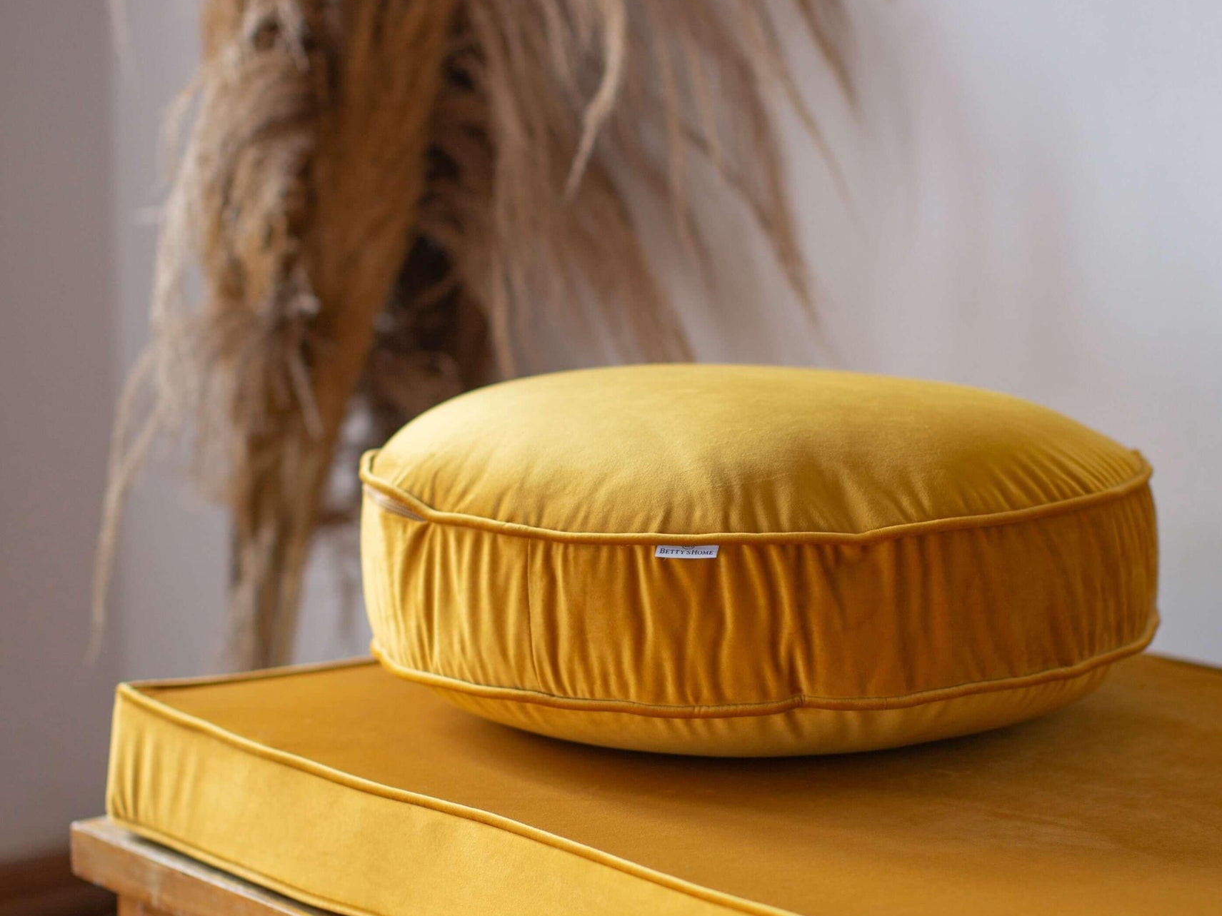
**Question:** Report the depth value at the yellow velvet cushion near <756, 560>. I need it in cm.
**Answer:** Maybe 112.5 cm.

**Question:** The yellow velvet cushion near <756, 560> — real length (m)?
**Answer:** 0.400 m end to end.

